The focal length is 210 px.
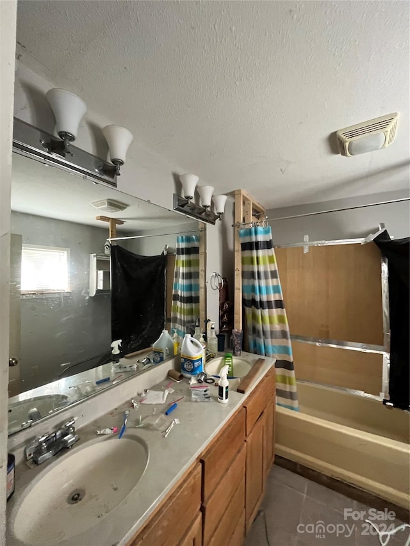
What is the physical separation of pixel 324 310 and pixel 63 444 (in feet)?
7.40

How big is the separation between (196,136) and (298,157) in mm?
693

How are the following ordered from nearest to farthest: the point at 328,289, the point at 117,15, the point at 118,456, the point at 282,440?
the point at 117,15
the point at 118,456
the point at 282,440
the point at 328,289

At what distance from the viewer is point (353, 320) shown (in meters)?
2.04

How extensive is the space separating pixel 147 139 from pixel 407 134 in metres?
1.44

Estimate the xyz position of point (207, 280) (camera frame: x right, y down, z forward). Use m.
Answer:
(0.02, 0.06, 1.75)

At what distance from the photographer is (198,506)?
746 mm

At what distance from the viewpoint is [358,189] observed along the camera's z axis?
1.93 metres

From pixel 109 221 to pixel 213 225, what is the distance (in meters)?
0.96

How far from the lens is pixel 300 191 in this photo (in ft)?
6.46

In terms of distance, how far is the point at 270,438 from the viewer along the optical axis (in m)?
1.46

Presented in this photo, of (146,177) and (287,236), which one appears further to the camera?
(287,236)

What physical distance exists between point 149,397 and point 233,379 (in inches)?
21.4

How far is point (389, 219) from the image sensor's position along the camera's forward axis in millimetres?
1967

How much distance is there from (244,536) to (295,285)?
1906 millimetres

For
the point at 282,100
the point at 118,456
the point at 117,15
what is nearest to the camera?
the point at 117,15

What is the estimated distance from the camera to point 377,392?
1.92m

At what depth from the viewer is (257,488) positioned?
122cm

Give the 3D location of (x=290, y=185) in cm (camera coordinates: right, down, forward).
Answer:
(74, -76, 182)

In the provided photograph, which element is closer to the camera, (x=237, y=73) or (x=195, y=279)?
(x=237, y=73)

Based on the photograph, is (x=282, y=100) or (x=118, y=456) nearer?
(x=118, y=456)

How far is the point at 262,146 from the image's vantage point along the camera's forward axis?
1.27 meters

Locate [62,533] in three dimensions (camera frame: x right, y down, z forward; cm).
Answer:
(-37, 68, 54)
